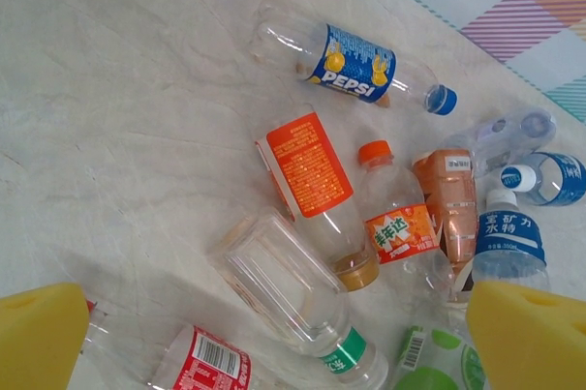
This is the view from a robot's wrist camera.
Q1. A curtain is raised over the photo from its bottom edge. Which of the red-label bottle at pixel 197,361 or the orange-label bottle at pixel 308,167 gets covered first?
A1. the red-label bottle

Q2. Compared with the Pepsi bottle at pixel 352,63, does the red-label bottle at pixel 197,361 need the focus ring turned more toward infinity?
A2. no

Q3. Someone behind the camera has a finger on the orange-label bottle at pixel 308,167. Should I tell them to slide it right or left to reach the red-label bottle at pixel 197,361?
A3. left

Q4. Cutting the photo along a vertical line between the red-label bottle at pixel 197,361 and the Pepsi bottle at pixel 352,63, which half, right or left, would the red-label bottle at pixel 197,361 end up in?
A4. left

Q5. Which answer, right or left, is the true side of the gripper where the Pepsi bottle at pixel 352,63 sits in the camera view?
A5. right

